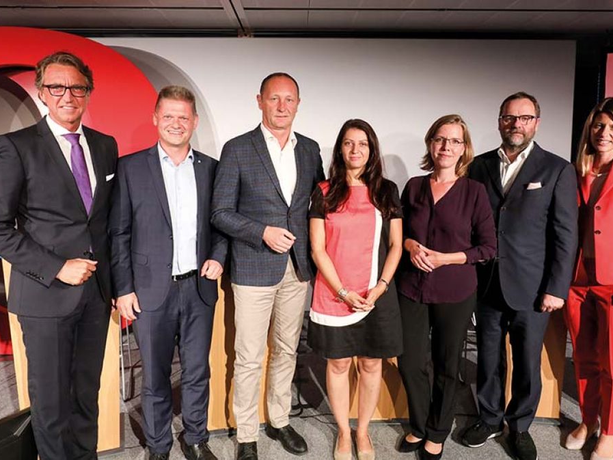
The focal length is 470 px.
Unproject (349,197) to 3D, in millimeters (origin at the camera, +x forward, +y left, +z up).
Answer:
(2148, -197, 149)

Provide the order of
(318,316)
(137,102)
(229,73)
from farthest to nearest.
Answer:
1. (229,73)
2. (137,102)
3. (318,316)

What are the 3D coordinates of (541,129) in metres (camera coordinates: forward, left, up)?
(4.48, -2.26, 0.96)

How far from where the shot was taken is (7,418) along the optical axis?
6.92 ft

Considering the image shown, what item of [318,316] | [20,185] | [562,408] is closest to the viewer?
[20,185]

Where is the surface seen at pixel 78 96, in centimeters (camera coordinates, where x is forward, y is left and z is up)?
(198, 94, 55)

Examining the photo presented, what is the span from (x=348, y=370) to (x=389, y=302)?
1.33 ft

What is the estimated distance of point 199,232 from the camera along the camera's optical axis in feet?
7.35

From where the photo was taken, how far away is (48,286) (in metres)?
1.91

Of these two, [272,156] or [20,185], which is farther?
[272,156]

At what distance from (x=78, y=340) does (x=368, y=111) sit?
328cm

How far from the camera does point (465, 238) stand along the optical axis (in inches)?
87.0

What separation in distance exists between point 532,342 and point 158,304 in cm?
188

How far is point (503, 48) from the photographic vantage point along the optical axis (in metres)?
4.41

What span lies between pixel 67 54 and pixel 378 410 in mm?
2404

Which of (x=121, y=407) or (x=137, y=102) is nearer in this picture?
(x=121, y=407)

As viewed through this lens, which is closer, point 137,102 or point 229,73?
point 137,102

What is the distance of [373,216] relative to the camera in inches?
84.2

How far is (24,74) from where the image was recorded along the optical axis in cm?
389

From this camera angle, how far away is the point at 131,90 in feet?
12.0

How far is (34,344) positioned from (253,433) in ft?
3.65

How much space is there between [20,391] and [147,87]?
238 cm

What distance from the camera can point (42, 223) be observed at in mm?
1925
